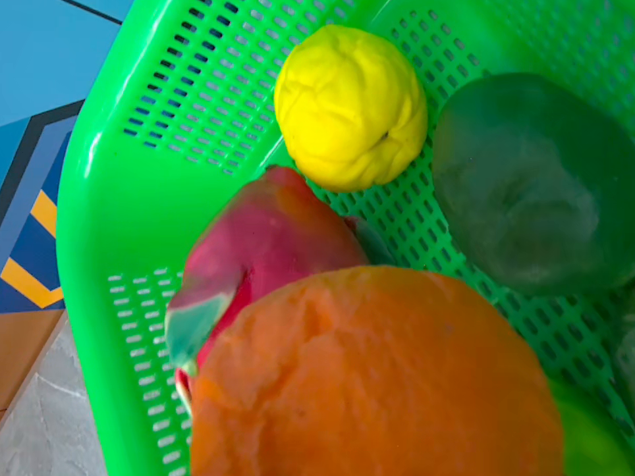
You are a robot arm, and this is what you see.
To bring the camera into contact with one of the yellow lemon at column 350, row 100 or the orange fruit at column 376, row 457, which needs less travel? -> The orange fruit.
Tearing strips off a print of this image starting at its top, which of the orange fruit at column 376, row 457 or the yellow lemon at column 350, row 100 is torn away first? -> The yellow lemon.
